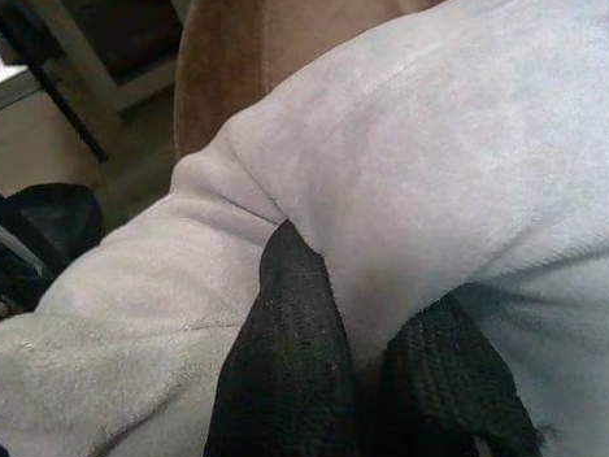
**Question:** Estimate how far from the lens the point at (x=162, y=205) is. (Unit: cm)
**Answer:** 13.6

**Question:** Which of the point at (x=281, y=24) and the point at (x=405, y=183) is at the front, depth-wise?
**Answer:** point at (x=405, y=183)

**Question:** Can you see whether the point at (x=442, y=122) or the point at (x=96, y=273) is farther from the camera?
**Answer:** point at (x=96, y=273)

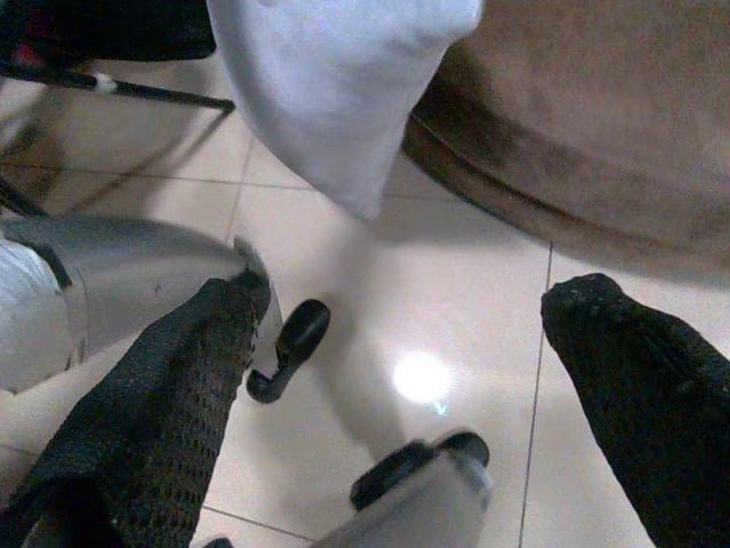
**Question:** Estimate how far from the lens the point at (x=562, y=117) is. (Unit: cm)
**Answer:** 38.5

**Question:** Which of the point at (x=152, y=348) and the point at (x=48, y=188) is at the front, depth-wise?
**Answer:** point at (x=152, y=348)

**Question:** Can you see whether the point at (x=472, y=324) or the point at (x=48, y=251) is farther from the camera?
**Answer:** point at (x=472, y=324)

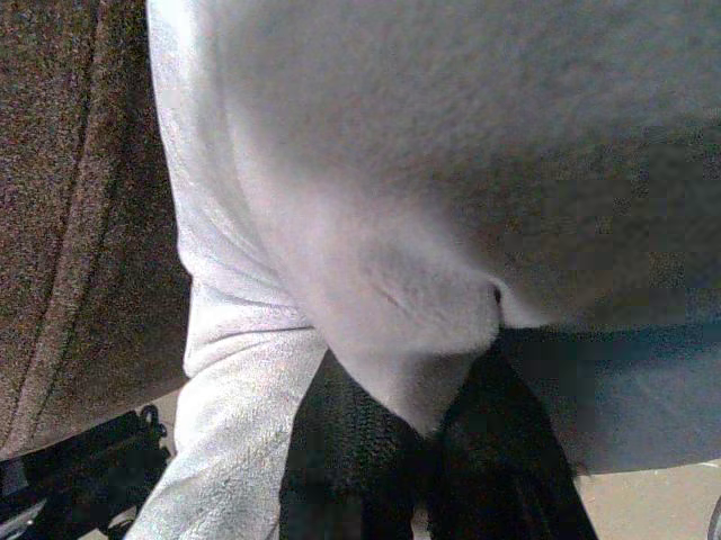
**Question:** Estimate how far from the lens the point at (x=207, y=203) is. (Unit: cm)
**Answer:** 8.9

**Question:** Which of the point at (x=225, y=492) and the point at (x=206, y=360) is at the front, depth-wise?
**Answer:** point at (x=225, y=492)

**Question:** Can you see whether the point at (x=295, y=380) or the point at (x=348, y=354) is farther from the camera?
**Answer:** point at (x=295, y=380)

